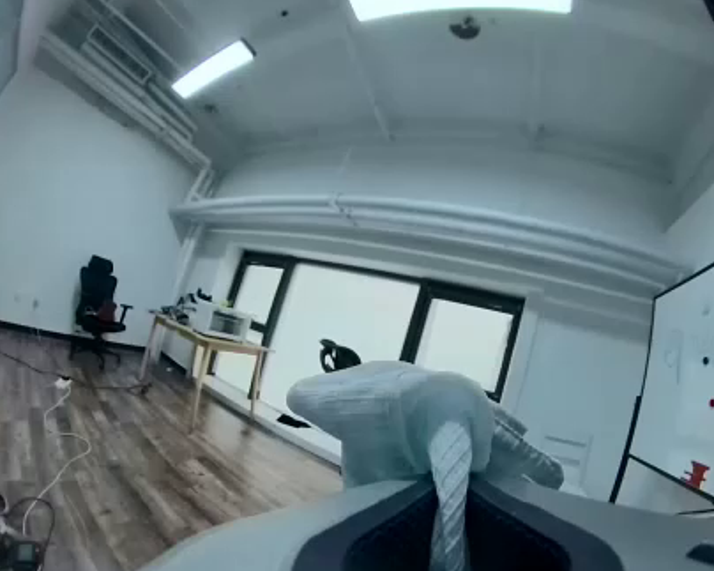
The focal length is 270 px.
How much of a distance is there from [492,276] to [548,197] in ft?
2.655

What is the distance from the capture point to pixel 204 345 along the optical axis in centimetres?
211.5

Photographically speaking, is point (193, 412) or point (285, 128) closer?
point (193, 412)

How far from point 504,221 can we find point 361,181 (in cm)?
154.7

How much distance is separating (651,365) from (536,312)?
889 mm

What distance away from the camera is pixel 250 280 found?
356.9cm

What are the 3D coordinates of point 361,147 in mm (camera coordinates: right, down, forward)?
(-7, -1456, 2822)

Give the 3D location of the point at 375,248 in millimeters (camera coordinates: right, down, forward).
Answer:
(159, -333, 2444)

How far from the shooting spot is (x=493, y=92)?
1887mm

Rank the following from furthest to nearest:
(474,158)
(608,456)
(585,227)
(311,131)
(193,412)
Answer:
(311,131), (474,158), (193,412), (585,227), (608,456)

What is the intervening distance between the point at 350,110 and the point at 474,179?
1568mm

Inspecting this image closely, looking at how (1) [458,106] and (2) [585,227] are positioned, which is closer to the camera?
(2) [585,227]

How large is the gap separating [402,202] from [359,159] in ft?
3.961

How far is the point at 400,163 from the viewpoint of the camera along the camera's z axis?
2.500 m

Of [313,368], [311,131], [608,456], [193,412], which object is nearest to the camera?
[608,456]

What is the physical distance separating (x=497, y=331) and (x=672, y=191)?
205.1cm

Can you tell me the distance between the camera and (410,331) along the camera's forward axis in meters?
2.277

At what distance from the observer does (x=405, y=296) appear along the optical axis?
2.505 m

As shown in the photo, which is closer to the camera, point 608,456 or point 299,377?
point 608,456

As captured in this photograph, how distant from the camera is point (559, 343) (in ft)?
4.861

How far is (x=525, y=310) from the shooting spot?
166.1cm

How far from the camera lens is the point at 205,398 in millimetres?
2667

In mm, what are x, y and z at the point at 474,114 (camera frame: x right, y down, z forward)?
(959, -1633, 2174)
